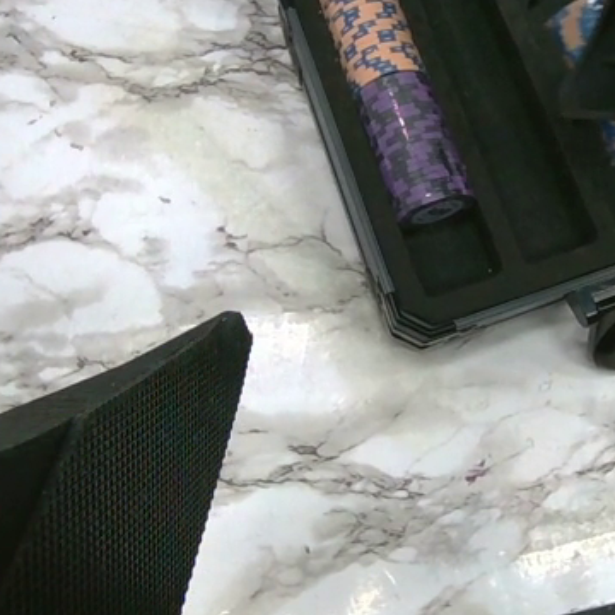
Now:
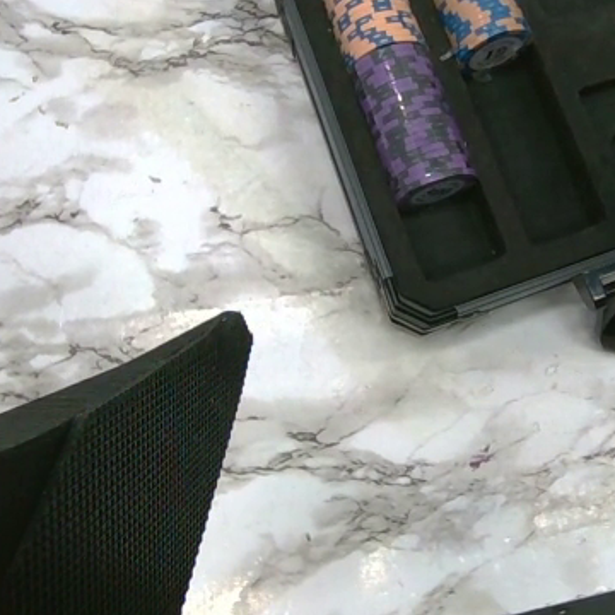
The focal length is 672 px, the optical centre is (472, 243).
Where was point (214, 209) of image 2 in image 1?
[221, 228]
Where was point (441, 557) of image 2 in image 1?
[438, 570]
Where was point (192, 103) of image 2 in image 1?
[202, 128]
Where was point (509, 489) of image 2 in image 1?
[504, 503]
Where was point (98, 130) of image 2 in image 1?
[111, 152]
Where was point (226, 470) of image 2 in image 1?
[227, 481]
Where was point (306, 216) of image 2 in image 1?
[310, 236]
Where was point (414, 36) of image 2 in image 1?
[416, 66]
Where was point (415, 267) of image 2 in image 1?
[416, 283]
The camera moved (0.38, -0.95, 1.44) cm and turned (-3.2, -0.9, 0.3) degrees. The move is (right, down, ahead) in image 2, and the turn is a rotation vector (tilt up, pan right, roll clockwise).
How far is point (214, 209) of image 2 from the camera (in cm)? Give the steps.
In image 1: (221, 228)
Lens distortion: small
Without the rotation = (221, 228) rotated by (3.2, 0.9, -0.3) degrees = (232, 192)
Shift in x = 232 − 214 = 18 px
Pixels from centre = 232 − 472 = -240 px
Depth = (focal length × move right − pixels from centre × move ahead) ÷ shift = (672 × 0.38 − (-240) × 1.44) ÷ 18 = (255.36 − (-345.6)) ÷ 18 = 600.96 ÷ 18 = 33.4 cm
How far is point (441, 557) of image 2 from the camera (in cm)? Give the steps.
In image 1: (438, 570)
Lens distortion: small
Without the rotation = (438, 570) rotated by (3.2, 0.9, -0.3) degrees = (451, 525)
Shift in y = 525 − 557 = -32 px
Pixels from centre = 525 − 243 = 282 px
Depth = (focal length × move down − pixels from centre × move ahead) ÷ shift = (672 × (-0.95) − 282 × 1.44) ÷ (-32) = (-638.4 − 406.08) ÷ (-32) = -1044.48 ÷ (-32) = 32.6 cm
